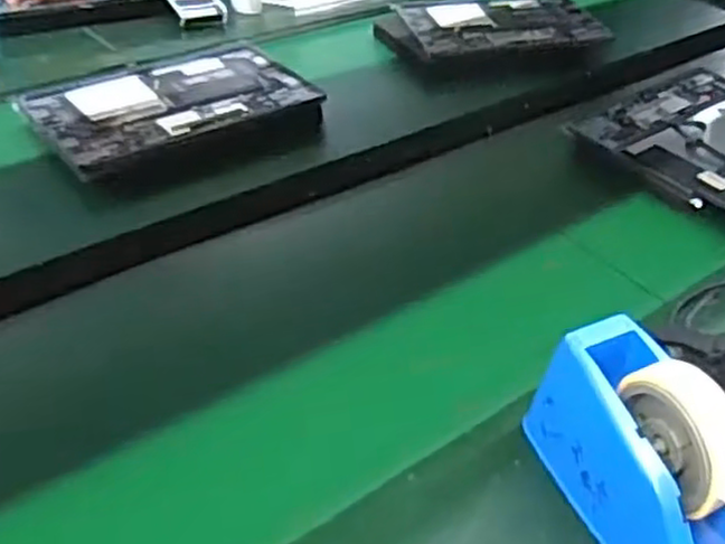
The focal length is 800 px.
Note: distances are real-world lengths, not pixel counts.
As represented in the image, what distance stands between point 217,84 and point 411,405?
1.412 ft

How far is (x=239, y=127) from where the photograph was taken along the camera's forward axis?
850mm

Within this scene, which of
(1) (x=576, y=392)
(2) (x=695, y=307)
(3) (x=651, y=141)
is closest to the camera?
(1) (x=576, y=392)

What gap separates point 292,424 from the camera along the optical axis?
653 millimetres

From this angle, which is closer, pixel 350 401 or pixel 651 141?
pixel 350 401

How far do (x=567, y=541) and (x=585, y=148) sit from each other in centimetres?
46.3

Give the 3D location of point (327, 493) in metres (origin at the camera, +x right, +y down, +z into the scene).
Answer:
(-0.024, 0.173, 0.642)

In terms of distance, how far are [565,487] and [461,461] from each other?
0.069 metres

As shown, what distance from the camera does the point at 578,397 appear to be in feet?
1.533

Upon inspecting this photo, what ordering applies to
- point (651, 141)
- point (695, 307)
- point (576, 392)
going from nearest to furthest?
1. point (576, 392)
2. point (695, 307)
3. point (651, 141)

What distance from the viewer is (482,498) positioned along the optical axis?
0.495 metres

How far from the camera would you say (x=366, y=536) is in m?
0.481

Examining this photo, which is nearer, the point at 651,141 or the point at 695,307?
the point at 695,307

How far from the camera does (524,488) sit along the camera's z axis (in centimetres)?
50.1

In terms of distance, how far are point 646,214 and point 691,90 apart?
0.253 meters

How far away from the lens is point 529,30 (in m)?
1.022

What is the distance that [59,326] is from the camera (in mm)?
788

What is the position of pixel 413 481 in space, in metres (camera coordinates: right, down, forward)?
(0.034, 0.133, 0.508)

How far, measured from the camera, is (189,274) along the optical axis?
871mm

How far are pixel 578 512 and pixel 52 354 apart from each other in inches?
20.01

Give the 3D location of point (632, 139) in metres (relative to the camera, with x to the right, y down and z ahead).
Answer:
(0.280, -0.138, 0.798)

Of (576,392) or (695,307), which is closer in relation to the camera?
(576,392)

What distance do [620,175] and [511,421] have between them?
1.160 ft
